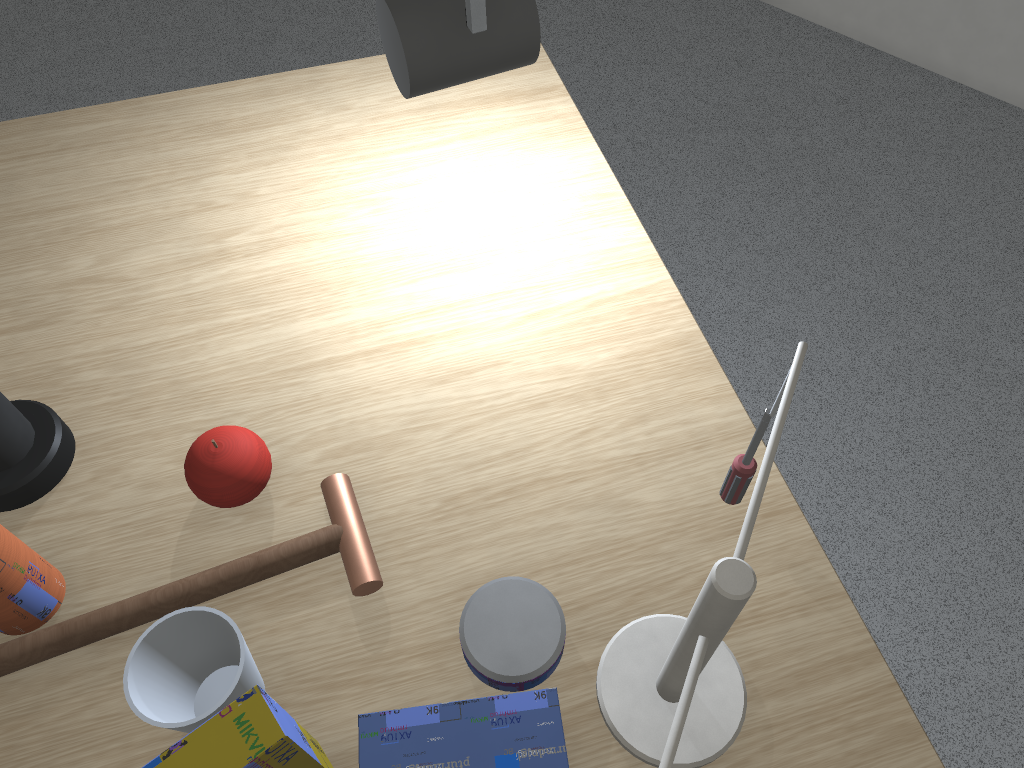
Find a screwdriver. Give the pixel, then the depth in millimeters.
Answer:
(743,466), 633 millimeters

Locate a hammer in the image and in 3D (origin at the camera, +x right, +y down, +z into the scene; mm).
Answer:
(215, 583), at (-248, 167, 656)

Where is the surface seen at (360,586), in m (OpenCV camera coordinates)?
(-0.126, 0.169, 0.654)

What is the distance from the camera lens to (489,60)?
581mm

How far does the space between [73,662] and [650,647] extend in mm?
471

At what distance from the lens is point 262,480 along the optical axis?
0.698 m

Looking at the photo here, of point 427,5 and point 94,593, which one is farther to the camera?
point 94,593

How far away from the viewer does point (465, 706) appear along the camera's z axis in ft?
1.789

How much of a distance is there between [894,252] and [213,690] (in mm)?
2125

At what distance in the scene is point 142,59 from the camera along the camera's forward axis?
109.85 inches

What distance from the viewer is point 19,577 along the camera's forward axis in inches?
24.07

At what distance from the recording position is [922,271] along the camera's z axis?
84.43 inches

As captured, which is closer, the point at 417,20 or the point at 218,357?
the point at 417,20

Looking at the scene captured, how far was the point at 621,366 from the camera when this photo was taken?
31.88 inches

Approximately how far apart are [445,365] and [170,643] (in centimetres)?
36.5

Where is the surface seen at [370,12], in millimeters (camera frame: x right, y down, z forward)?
(-532, -1396, 2947)

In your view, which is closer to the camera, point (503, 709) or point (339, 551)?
point (503, 709)

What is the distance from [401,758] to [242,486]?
276 mm

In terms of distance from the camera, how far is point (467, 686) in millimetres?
628
